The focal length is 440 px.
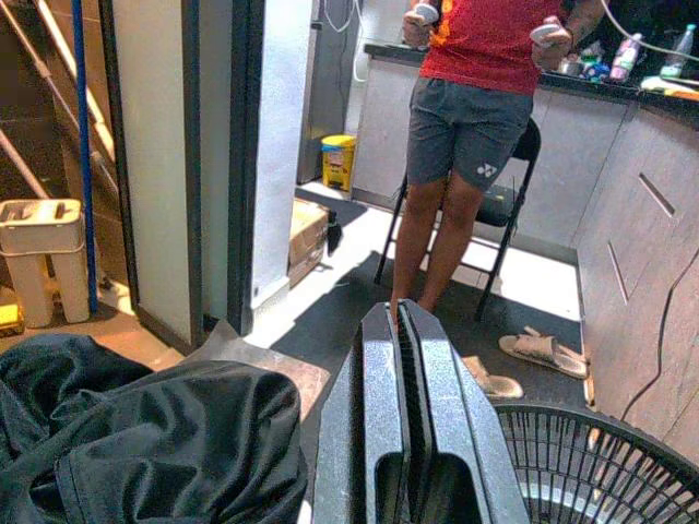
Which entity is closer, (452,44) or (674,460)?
(674,460)

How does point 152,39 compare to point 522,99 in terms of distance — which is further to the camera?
point 522,99

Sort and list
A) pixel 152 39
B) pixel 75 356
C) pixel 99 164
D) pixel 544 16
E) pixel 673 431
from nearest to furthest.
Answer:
pixel 75 356 < pixel 673 431 < pixel 152 39 < pixel 544 16 < pixel 99 164

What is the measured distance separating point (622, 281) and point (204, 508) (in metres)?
1.44

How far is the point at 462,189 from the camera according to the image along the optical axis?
1282 mm

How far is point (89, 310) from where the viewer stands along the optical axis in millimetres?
1281

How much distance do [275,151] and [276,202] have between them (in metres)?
0.15

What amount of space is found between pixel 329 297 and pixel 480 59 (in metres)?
0.89

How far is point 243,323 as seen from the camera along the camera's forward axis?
127.8cm

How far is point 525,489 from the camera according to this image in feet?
1.24

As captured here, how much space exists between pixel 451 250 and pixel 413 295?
0.824 ft

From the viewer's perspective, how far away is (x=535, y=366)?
1.41 metres

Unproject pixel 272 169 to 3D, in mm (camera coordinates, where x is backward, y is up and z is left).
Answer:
(-1176, 237, 202)

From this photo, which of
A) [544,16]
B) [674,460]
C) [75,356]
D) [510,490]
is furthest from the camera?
[544,16]

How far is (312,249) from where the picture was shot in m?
1.63

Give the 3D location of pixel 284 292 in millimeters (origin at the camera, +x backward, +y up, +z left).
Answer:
(-1462, -113, 211)

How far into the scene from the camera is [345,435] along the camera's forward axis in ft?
0.23

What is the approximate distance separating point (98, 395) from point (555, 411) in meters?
0.36

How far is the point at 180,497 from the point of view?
0.948 feet

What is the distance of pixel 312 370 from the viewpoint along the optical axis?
1.22 meters

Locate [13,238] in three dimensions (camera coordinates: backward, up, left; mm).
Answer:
(-1077, 49, 823)

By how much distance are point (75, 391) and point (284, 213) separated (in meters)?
1.00

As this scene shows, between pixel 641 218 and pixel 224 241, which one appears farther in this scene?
pixel 641 218
